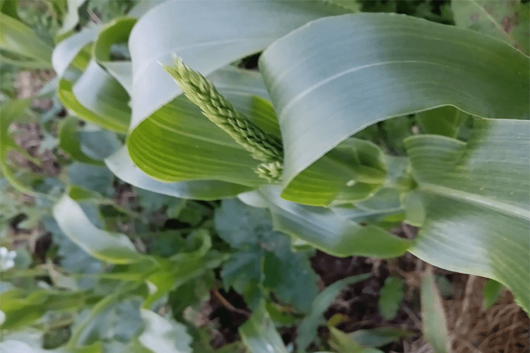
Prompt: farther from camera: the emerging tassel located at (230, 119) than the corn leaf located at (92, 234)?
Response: nope

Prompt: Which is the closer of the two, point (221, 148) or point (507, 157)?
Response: point (507, 157)

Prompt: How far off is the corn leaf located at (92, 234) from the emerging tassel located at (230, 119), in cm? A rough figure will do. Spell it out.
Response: thirty-three centimetres

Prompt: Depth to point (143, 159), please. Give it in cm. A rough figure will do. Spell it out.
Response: forty-three centimetres

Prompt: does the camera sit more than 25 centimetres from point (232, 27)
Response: yep

